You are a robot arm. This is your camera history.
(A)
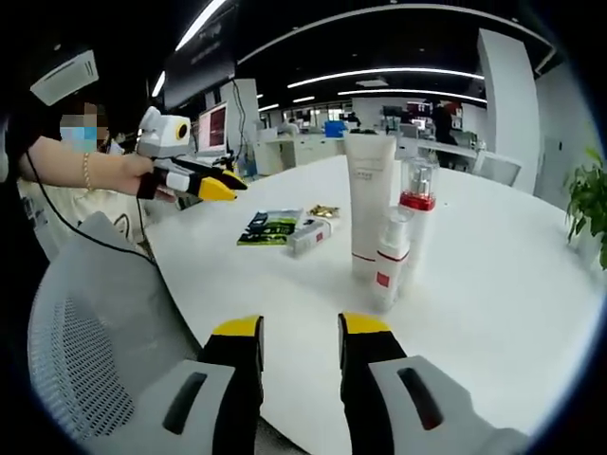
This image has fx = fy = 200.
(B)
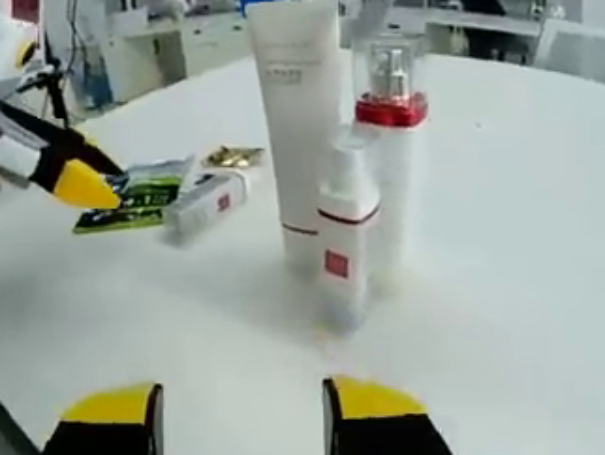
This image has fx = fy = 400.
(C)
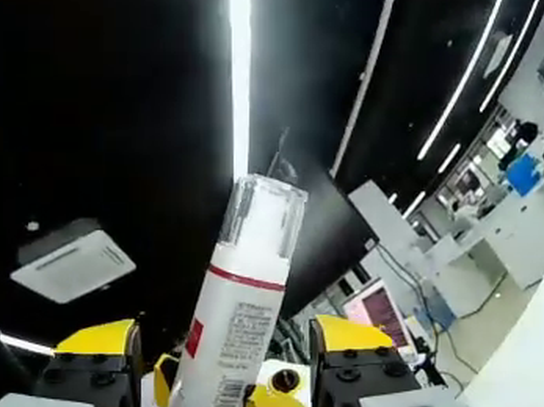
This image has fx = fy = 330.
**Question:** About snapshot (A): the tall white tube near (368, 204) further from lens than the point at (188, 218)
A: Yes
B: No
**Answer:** B

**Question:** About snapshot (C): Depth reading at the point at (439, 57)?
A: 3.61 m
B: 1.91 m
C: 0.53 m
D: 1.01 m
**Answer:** A

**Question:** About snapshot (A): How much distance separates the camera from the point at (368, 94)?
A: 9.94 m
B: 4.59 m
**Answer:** B

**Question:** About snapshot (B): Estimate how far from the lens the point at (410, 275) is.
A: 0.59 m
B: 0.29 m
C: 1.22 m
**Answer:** B

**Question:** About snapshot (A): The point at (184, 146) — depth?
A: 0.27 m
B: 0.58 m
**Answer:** A

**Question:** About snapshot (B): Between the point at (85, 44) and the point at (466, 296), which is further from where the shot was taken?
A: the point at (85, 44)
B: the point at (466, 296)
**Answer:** A

